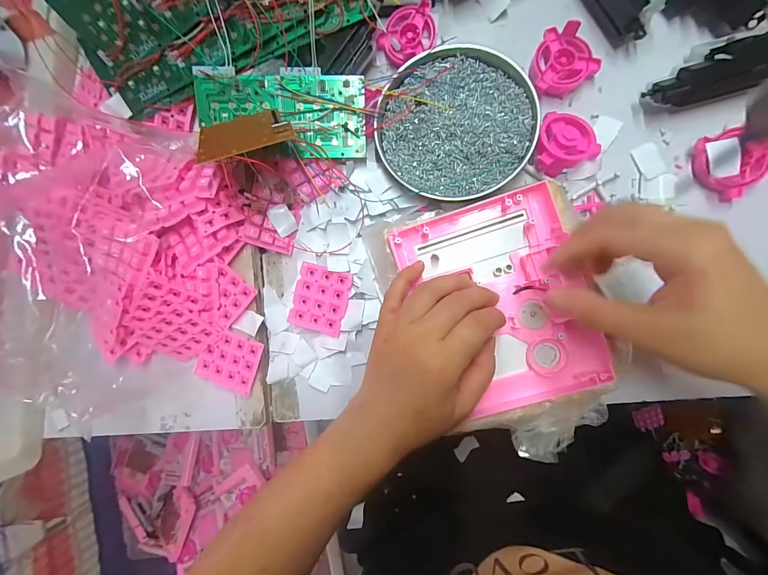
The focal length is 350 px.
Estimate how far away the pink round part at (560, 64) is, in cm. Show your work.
Edge pixels: (530, 78), (589, 46)
Actual size: about 5.9 cm
Apparent size = sqrt((589 - 530)^2 + (78 - 46)^2) = 67 px
Depth = focal length * actual size / apparent size = 350 * 5.9 / 67 = 30.8 cm
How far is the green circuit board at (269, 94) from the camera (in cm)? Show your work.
Edge pixels: (196, 108), (365, 116)
Actual size: about 15.0 cm
Apparent size = sqrt((365 - 196)^2 + (116 - 108)^2) = 169 px
Depth = focal length * actual size / apparent size = 350 * 15.0 / 169 = 31.1 cm
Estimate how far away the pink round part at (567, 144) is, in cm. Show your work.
Edge pixels: (536, 146), (601, 146)
Actual size: about 5.6 cm
Apparent size = 601 - 536 = 65 px
Depth = focal length * actual size / apparent size = 350 * 5.6 / 65 = 30.2 cm
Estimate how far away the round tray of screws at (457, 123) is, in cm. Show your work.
Edge pixels: (373, 120), (540, 120)
Actual size: about 14.8 cm
Apparent size = 540 - 373 = 167 px
Depth = focal length * actual size / apparent size = 350 * 14.8 / 167 = 31.0 cm
